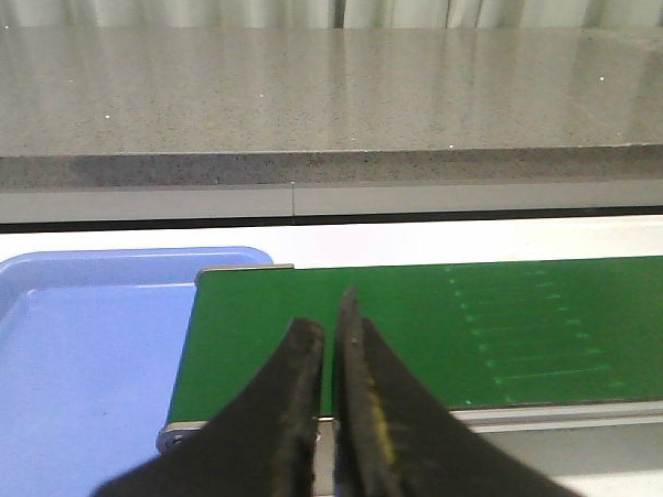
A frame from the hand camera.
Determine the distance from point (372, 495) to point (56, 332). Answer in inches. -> 19.0
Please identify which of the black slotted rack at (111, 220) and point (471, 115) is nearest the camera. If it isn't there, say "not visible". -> not visible
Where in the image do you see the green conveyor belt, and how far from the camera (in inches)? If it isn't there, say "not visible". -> (476, 319), 15.5 inches
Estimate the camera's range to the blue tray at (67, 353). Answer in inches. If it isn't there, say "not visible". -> 18.0
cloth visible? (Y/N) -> N
